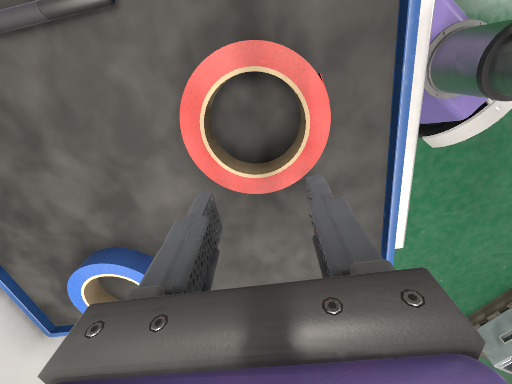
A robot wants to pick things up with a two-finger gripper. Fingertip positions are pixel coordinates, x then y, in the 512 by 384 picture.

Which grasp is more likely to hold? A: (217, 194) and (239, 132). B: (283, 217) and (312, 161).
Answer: A

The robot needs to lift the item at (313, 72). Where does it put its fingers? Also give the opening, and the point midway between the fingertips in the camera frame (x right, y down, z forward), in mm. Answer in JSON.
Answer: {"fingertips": [[284, 127], [335, 134]], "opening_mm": 43, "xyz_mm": [45, -50, 199]}

